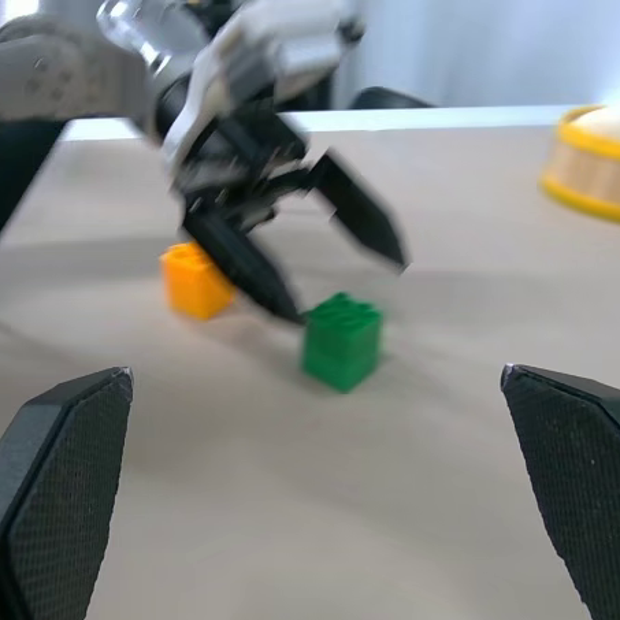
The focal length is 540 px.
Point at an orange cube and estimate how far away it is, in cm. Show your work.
Position in the image: (199, 290)
Edge pixels: (166, 253), (216, 313)
Size in the image = √((216 − 166)² + (313 − 253)²) = 78 px
Actual size ≈ 4.5 cm
Depth = focal length × actual size ÷ size in the image = 540 × 4.5 ÷ 78 = 31.2 cm
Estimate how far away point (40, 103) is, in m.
0.276
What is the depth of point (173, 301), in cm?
32.3
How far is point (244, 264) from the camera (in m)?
0.239
